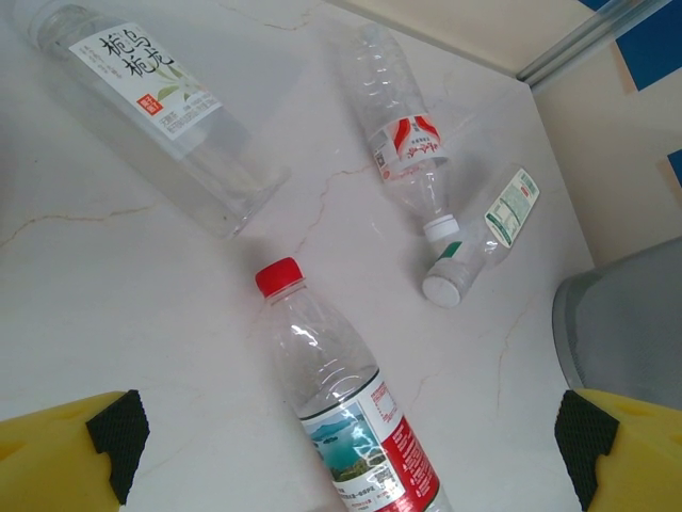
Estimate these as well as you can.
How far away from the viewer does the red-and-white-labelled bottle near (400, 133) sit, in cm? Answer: around 39.6 centimeters
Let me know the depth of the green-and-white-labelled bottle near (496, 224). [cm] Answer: around 41.5 centimeters
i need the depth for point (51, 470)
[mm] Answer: around 67 millimeters
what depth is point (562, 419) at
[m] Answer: around 0.092 meters
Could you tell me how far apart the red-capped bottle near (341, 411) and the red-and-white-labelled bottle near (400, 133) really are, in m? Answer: around 0.256 meters
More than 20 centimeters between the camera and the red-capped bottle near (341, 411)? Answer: yes
